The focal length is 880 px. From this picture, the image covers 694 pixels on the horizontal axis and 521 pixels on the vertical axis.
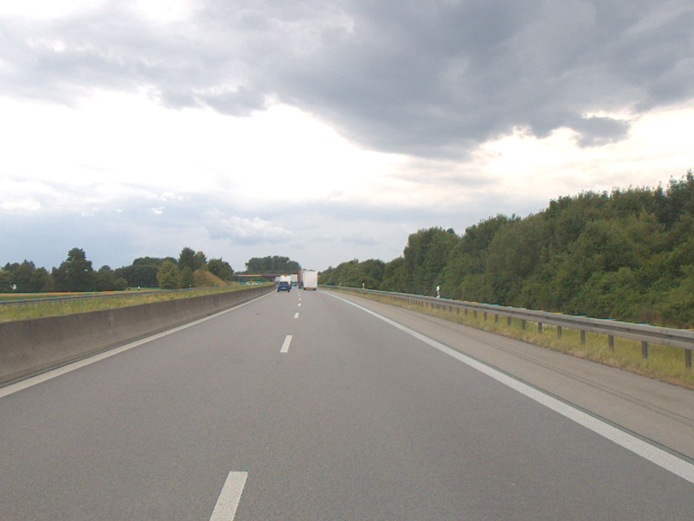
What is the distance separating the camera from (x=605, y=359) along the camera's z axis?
17.5m

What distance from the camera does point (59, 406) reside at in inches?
411

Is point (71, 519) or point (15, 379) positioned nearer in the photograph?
point (71, 519)

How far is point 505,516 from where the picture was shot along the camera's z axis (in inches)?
228

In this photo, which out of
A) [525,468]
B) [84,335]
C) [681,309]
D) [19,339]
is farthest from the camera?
[681,309]

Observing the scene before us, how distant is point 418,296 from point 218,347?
32020mm

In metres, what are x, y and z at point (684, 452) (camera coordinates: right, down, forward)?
(3.06, 1.66, 8.05)

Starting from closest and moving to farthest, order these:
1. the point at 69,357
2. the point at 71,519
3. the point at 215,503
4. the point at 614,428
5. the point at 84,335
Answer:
1. the point at 71,519
2. the point at 215,503
3. the point at 614,428
4. the point at 69,357
5. the point at 84,335

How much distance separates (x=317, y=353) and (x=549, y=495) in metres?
12.2

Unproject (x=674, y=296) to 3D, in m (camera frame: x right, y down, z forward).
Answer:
(22.58, 2.38, 61.52)

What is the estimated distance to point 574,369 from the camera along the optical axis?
1559 cm

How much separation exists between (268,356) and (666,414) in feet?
29.3

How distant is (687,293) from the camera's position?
2401 inches

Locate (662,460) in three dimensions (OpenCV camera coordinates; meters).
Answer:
(2.71, 1.64, 7.65)

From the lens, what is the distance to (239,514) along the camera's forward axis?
5.77m

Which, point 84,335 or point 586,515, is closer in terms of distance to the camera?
point 586,515

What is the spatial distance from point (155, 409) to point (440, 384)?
15.3 ft

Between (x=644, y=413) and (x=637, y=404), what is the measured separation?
0.78 m

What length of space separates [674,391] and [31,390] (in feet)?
29.2

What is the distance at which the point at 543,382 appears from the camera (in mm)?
13592

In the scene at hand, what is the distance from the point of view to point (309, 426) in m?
9.17

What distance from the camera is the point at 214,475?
685cm

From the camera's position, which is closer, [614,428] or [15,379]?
[614,428]
